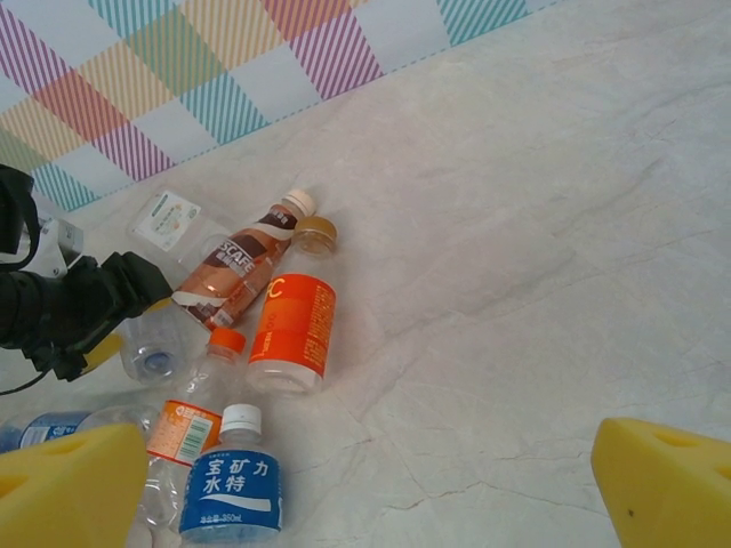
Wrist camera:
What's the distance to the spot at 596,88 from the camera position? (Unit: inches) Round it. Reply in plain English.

Close to 15 inches.

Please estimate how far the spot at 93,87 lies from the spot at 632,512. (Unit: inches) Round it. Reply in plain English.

roughly 28 inches

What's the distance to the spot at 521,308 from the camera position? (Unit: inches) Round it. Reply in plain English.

It's roughly 13 inches from the lens.

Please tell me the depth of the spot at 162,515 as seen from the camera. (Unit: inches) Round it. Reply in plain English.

Around 13 inches.

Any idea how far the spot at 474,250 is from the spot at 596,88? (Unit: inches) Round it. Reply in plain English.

Roughly 7 inches.

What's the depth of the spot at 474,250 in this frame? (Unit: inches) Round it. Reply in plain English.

Around 14 inches.

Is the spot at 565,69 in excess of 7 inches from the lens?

Yes

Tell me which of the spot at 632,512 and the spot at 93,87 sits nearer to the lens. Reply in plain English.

The spot at 632,512.

